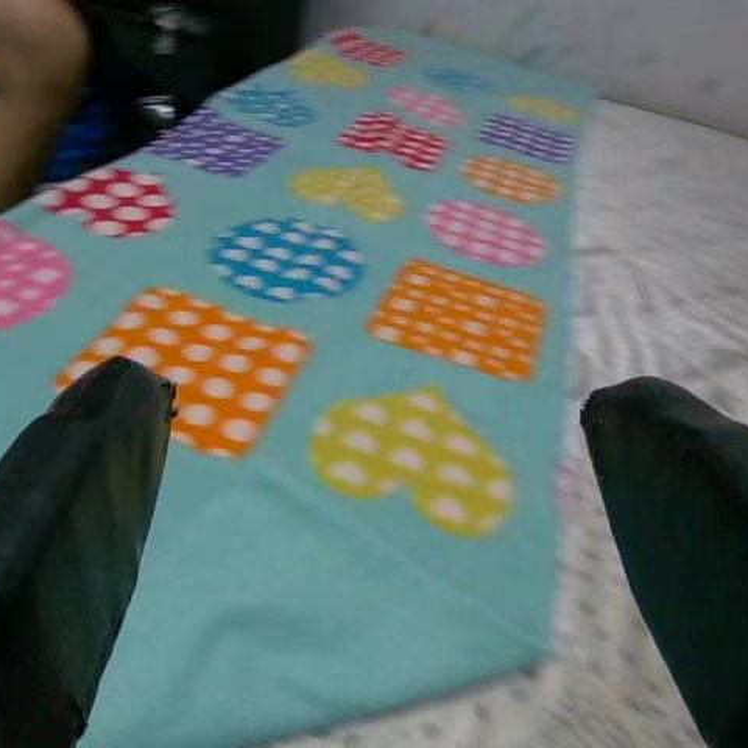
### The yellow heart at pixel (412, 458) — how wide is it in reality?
Roughly 5in

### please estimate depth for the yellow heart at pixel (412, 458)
Roughly 16in

